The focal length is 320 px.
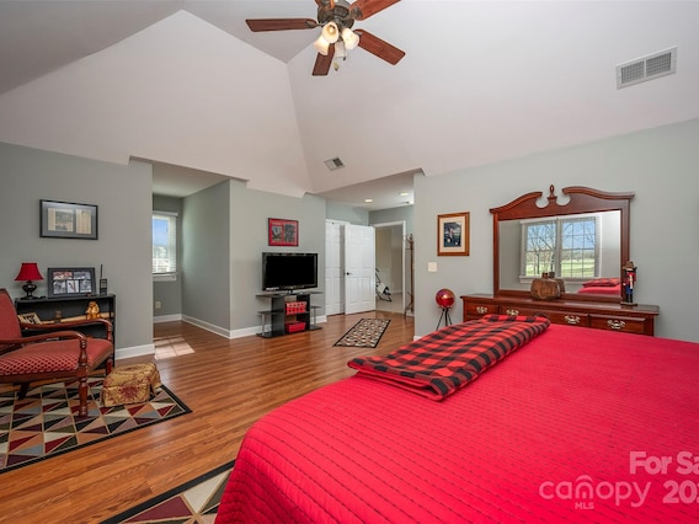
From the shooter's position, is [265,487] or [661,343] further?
[661,343]

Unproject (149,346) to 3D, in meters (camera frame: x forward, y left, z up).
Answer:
(4.20, 2.56, -1.09)

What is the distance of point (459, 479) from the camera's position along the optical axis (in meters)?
0.62

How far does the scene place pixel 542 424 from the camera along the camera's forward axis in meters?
0.80

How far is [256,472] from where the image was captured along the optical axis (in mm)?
824

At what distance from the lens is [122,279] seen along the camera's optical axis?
404cm

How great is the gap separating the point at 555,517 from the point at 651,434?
1.47 ft

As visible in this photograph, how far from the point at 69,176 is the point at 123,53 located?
158 cm

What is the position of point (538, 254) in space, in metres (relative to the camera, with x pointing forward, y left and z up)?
(3.44, -2.12, 0.09)

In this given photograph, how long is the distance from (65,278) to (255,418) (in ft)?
9.52

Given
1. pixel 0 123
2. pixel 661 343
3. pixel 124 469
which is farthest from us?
pixel 0 123

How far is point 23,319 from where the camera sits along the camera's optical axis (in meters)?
3.26

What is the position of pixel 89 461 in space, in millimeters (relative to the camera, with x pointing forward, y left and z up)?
(1962, 1548, -1195)

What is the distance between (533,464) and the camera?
65 centimetres

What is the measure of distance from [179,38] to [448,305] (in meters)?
4.05

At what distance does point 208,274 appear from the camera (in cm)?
561

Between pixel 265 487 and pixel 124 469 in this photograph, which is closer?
pixel 265 487

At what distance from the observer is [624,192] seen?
2.89m

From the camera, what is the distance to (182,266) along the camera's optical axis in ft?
21.4

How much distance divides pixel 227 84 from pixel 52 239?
257cm

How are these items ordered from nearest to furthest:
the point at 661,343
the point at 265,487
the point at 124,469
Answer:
the point at 265,487, the point at 661,343, the point at 124,469

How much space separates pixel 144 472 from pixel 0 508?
581mm

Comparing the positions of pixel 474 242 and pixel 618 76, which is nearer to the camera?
pixel 618 76
